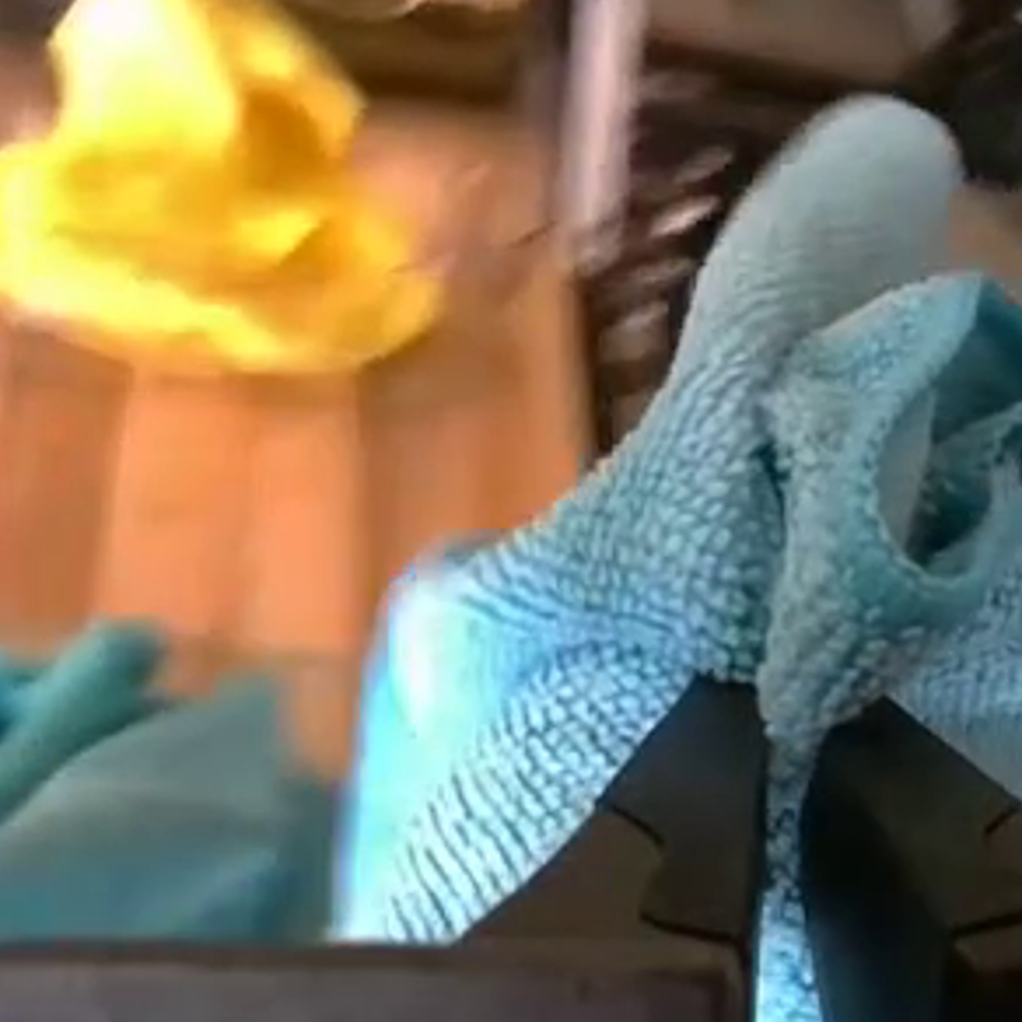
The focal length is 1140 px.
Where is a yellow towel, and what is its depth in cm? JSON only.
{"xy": [190, 239], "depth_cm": 43.4}
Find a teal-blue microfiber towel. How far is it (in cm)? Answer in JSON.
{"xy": [103, 817], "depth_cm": 26.0}
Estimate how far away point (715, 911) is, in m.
0.061
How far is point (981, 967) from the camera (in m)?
0.056
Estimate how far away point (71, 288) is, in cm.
42.0
